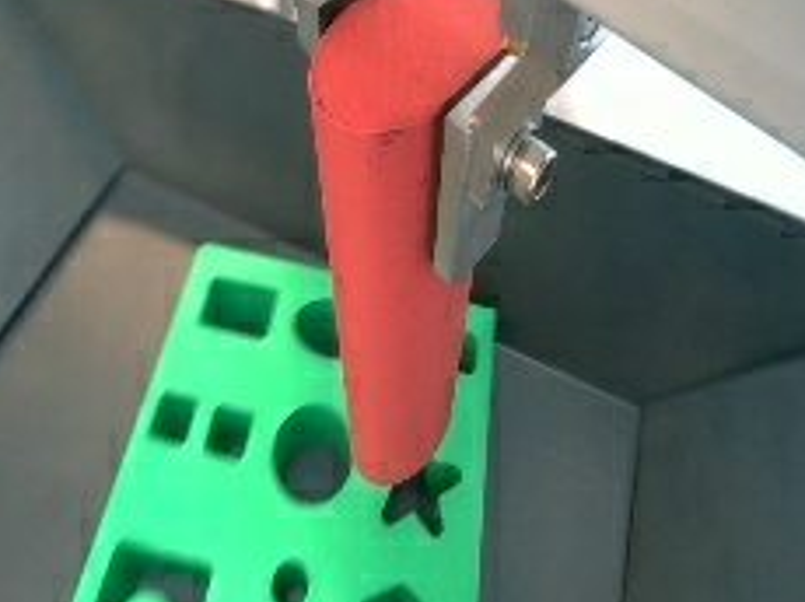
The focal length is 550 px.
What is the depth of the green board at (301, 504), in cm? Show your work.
Real size ≈ 22.7 cm
Opposite edges: (123, 462), (477, 547)
Size in the image = √((477 − 123)² + (547 − 462)²) = 364 px
Distance = focal length × real size / size in the image = 550 × 22.7 / 364 = 34.3 cm
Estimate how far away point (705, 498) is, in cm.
35.9
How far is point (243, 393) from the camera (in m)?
0.371
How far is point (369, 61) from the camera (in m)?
0.123
